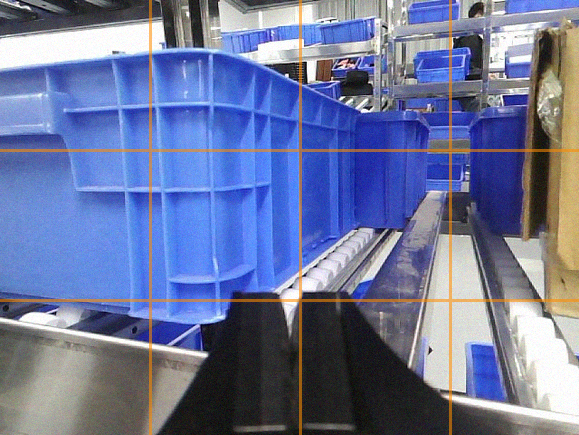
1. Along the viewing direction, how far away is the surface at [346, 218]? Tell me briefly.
Depth: 0.59 m.
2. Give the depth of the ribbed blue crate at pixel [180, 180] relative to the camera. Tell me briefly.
It's about 0.28 m away.
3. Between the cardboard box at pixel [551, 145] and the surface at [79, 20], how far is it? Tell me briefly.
Roughly 1.19 m in a straight line.
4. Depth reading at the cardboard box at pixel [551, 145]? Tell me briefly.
Its depth is about 0.32 m.
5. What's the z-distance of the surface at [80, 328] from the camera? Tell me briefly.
Roughly 0.33 m.
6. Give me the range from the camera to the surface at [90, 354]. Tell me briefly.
Estimated at 0.23 m.
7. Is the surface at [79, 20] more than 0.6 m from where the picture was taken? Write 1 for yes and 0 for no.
1
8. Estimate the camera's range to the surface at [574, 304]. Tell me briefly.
Looks like 0.31 m.
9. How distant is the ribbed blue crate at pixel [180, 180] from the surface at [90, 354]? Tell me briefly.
I'd say 0.11 m.
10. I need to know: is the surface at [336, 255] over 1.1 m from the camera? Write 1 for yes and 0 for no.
0
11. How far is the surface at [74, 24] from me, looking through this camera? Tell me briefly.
1.21 m, roughly.
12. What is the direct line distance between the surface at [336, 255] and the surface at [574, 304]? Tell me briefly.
Somewhere around 0.23 m.
